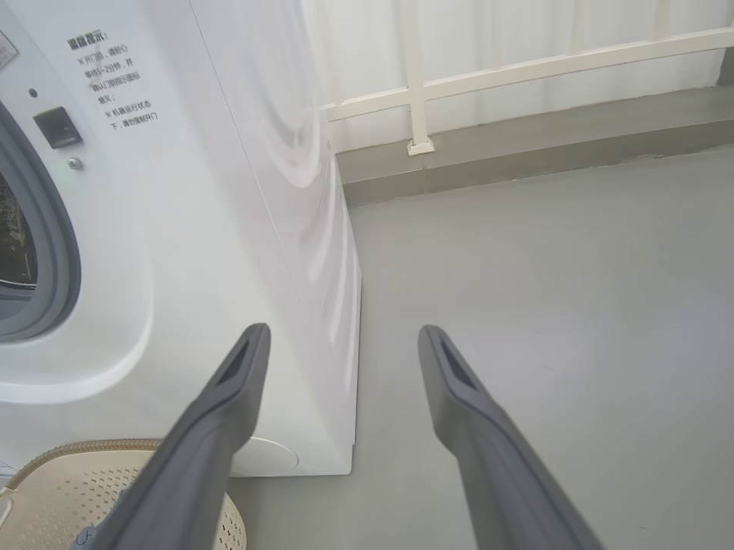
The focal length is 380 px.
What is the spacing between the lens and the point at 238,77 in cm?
24.0

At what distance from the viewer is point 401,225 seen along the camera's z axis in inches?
35.22

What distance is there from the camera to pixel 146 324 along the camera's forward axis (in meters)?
0.290

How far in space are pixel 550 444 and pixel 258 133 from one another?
47.1 centimetres

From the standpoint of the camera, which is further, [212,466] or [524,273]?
[524,273]

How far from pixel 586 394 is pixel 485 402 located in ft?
1.700

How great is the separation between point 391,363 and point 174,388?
0.342 meters

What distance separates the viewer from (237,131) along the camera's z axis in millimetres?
235

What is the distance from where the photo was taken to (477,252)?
0.772 m

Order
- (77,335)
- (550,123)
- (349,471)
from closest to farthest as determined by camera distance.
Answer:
(77,335), (349,471), (550,123)

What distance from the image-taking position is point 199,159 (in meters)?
0.199

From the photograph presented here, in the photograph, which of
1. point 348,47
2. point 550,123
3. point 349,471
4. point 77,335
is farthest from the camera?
point 550,123

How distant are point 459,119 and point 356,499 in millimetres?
947

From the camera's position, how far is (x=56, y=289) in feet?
0.924

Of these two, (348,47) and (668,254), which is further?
(348,47)

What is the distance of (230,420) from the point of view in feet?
0.236

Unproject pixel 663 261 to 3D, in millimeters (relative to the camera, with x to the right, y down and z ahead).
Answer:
(497, -22, 666)

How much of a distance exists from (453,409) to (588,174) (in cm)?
99.3

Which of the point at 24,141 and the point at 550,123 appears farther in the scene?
the point at 550,123

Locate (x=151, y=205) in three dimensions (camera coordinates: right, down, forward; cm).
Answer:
(-13.2, -4.3, 21.6)

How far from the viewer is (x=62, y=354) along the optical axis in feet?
1.110

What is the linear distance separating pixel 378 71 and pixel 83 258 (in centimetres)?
82.9

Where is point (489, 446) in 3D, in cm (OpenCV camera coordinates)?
(2.2, 3.1, 6.9)
